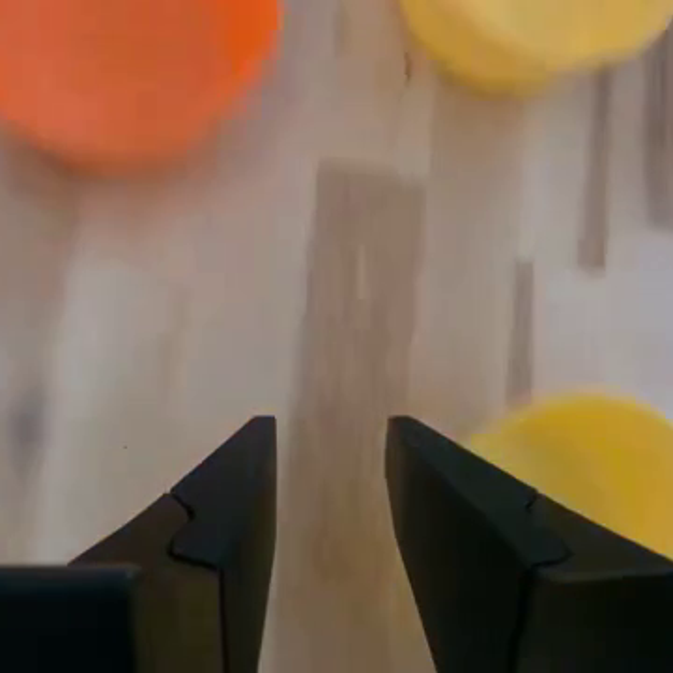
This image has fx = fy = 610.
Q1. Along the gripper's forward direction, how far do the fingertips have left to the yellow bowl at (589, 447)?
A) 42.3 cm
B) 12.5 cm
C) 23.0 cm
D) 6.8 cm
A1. B

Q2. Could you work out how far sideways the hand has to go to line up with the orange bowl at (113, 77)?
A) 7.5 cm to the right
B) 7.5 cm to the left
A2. B

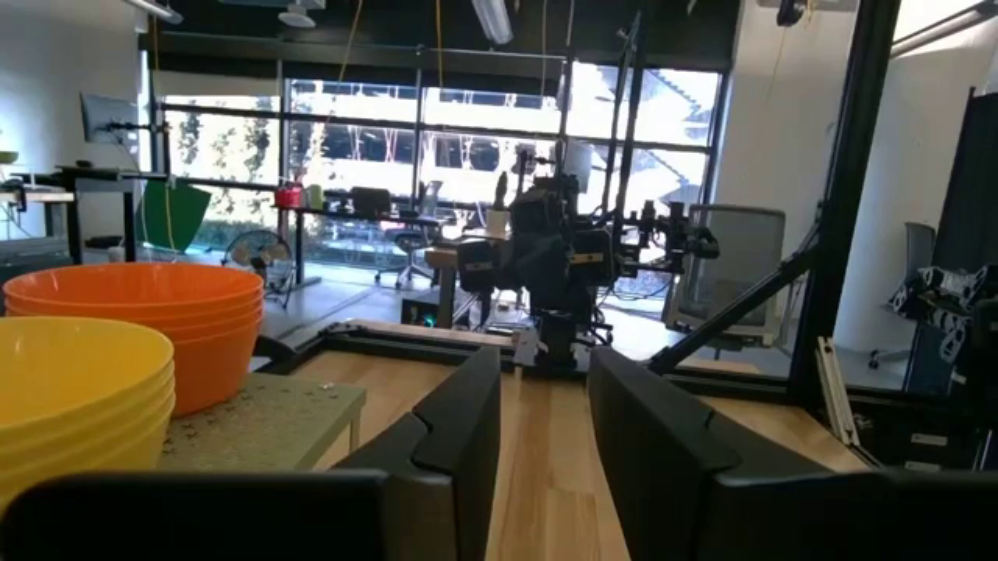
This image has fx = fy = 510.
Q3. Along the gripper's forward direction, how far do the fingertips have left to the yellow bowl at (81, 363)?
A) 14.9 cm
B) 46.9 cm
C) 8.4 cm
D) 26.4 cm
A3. C

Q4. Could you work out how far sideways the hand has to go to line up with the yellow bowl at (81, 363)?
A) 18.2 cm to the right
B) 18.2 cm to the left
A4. B

